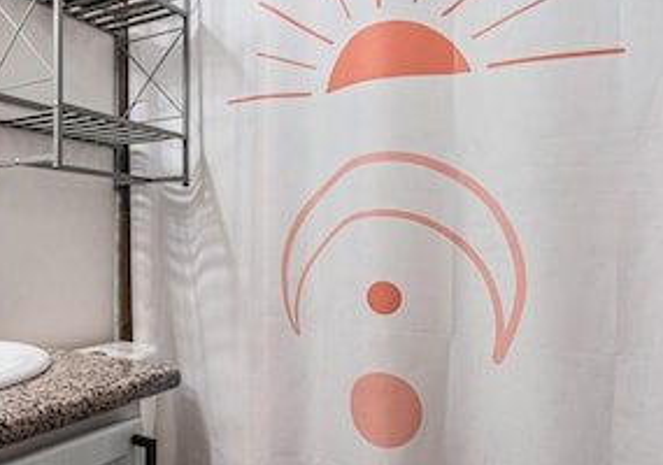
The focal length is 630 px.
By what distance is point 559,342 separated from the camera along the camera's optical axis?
123 cm

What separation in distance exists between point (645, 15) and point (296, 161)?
630 mm

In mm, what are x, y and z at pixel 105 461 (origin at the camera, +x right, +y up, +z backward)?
(-291, -298, -755)

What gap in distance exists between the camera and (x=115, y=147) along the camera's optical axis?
60.6 inches

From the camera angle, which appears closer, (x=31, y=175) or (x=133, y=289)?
(x=31, y=175)

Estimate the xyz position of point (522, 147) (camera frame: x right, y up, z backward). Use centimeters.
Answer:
(32, 14, -127)

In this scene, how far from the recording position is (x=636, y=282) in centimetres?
120

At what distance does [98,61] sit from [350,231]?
2.49 ft

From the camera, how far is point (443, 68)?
4.35 feet

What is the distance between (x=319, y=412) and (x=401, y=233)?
0.41m

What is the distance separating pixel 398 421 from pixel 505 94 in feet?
2.12

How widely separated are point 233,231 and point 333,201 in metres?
0.25

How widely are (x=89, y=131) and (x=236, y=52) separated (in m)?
0.38

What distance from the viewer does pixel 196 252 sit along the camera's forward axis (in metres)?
1.50

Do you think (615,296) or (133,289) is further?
(133,289)

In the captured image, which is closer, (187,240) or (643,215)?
(643,215)

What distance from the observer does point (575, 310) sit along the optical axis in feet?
4.03

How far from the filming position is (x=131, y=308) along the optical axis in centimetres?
158

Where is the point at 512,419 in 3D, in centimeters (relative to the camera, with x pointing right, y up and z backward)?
(31, -35, -125)

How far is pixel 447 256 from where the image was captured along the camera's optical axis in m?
1.31

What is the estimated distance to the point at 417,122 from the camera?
1.33m
